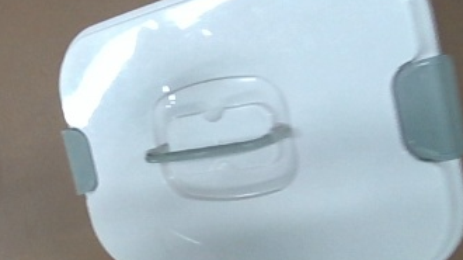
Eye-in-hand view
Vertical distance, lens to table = 0.524 m
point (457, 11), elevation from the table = 0.000 m
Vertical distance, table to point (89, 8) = 0.000 m
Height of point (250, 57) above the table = 0.152 m
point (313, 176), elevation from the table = 0.151 m
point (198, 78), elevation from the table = 0.150 m
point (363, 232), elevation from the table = 0.151 m
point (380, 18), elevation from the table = 0.154 m
